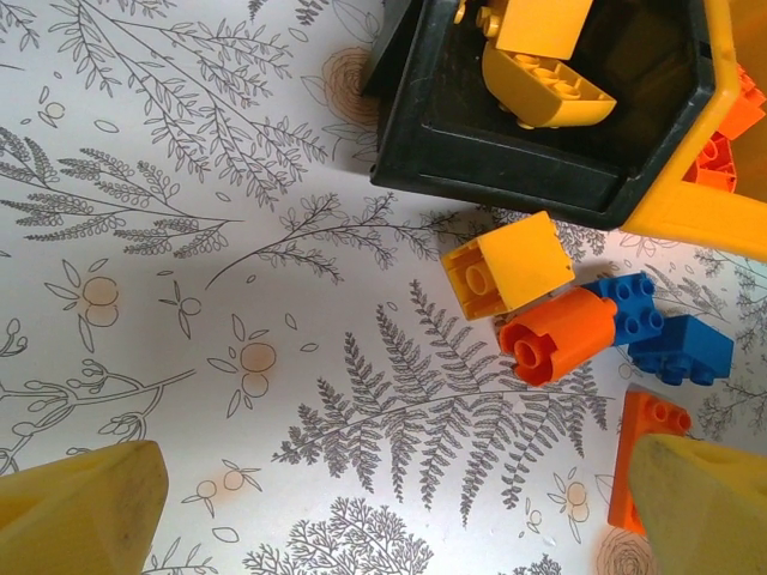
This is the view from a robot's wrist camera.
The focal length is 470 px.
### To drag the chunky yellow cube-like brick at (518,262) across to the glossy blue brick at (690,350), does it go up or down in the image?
down

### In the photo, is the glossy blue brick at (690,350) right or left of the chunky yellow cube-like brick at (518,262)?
right

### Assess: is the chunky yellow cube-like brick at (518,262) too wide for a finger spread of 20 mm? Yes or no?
yes

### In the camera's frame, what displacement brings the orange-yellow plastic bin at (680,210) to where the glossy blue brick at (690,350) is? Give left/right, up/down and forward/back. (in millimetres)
right by 4, then down by 65, then back by 2

